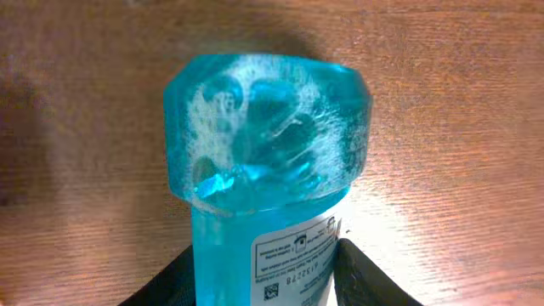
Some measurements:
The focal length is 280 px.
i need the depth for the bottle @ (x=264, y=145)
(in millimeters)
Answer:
65 millimetres
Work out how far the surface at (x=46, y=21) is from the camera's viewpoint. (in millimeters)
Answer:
93 millimetres
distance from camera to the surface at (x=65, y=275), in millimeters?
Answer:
113 millimetres
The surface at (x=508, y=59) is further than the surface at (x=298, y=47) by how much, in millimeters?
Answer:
21 millimetres
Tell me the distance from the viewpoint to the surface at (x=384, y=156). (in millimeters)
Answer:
130 millimetres
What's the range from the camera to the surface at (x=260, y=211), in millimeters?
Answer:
64 millimetres
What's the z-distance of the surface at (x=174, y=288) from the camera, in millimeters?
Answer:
63 millimetres
